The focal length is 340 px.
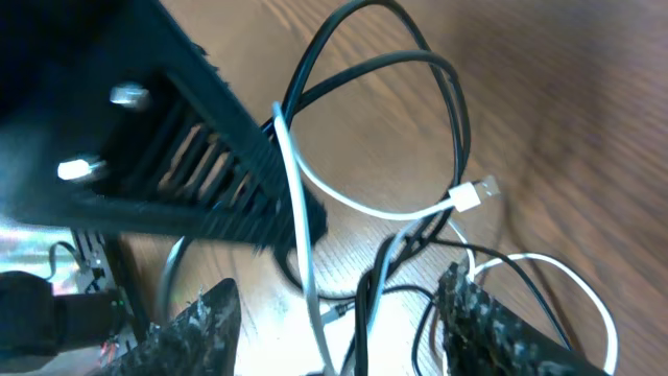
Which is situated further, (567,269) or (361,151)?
(361,151)

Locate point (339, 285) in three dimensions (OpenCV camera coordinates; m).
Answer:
(0.008, 0.094, 0.320)

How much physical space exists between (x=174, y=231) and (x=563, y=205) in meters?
0.270

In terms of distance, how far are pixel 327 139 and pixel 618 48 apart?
0.254 meters

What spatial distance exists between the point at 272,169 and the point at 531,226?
0.782 feet

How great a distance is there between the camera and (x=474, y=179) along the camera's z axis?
0.938ft

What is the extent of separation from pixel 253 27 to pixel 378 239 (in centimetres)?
33.7

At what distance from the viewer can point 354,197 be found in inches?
13.10

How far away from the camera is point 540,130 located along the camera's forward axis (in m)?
0.271

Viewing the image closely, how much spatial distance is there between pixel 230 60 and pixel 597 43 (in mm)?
407

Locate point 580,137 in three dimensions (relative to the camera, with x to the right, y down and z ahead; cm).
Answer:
(19.1, -3.7, 25.6)

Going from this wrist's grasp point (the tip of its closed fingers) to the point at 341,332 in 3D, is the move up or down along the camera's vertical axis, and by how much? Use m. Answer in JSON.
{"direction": "down", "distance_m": 0.099}

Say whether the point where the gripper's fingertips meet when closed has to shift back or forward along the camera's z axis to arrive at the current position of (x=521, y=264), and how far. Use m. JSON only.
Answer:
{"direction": "forward", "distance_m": 0.161}

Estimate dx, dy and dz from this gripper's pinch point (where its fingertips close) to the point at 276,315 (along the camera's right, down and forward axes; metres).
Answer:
(-0.056, 0.097, 0.250)

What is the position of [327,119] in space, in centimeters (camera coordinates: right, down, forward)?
(-0.4, -7.3, 36.9)

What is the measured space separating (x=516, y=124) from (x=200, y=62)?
0.270 metres

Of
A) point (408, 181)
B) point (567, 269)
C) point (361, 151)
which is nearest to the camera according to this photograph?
point (567, 269)

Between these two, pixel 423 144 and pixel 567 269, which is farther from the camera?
pixel 423 144

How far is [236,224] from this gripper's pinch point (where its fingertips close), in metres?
0.036

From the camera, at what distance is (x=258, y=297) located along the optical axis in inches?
14.18

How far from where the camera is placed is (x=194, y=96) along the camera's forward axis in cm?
8.5

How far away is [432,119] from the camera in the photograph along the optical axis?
1.030 ft

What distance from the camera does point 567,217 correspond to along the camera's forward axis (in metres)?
0.249

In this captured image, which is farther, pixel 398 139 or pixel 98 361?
pixel 98 361

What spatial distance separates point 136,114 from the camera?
0.084m

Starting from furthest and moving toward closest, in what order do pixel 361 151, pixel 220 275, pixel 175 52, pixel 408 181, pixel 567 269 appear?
1. pixel 220 275
2. pixel 361 151
3. pixel 408 181
4. pixel 567 269
5. pixel 175 52

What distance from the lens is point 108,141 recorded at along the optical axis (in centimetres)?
8.2
